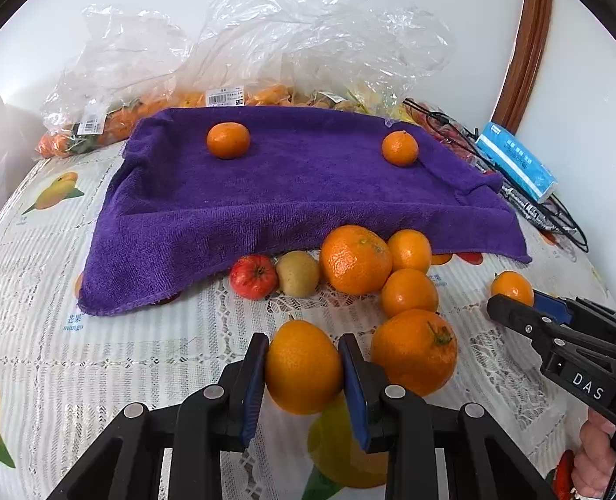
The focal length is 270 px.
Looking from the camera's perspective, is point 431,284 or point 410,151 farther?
point 410,151

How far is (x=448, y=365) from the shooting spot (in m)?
0.098

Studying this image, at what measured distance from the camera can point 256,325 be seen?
0.444 feet

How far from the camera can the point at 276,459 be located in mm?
88

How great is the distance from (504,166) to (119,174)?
515 millimetres

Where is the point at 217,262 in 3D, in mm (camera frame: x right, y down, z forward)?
(-49, 6, 140)

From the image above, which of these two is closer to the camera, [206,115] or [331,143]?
[206,115]

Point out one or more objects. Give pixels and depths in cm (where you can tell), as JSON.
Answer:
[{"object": "purple towel", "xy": [299, 196]}, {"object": "crinkly plastic bags", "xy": [264, 56], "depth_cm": 27.6}, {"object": "desk", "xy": [88, 363], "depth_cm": 9.8}, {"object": "red fruit", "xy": [254, 276], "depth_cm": 13.5}]

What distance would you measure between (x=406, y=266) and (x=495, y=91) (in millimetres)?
683

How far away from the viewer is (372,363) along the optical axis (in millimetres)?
88

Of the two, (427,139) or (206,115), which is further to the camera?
(427,139)

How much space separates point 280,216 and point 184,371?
9.4 centimetres

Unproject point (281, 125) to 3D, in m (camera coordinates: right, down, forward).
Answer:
(-0.031, -0.148, 0.296)

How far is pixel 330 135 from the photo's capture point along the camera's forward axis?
315 millimetres

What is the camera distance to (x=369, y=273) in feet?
0.465

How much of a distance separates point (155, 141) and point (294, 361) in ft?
0.706

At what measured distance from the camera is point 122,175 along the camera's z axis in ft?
0.493

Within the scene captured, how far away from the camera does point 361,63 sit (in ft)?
0.910
